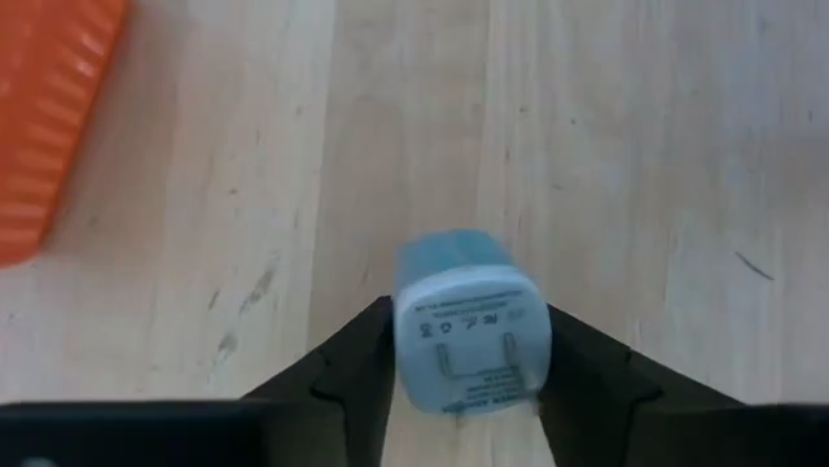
est. length of the light-blue plug at (472, 322): 4.2 cm
the light-blue plug at (472, 322) est. width: 3.0 cm
the light-blue plug at (472, 322) distance from viewpoint: 7.8 cm
